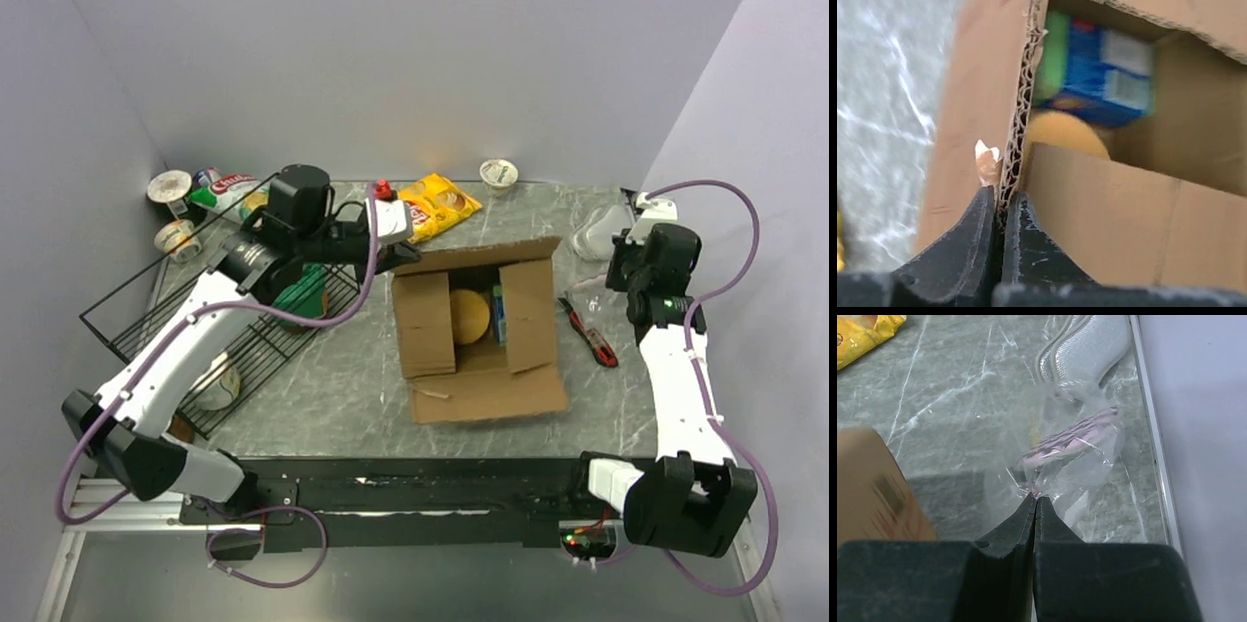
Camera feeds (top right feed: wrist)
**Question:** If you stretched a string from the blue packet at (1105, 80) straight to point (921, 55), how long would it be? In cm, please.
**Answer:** about 34.2 centimeters

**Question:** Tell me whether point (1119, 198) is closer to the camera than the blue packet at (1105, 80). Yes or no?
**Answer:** yes

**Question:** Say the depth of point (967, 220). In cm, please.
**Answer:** about 11.2 centimeters

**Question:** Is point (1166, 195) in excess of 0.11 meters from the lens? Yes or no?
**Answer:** yes

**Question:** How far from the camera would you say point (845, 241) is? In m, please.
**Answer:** about 0.523 meters

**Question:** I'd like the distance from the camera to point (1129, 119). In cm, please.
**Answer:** about 37.4 centimeters

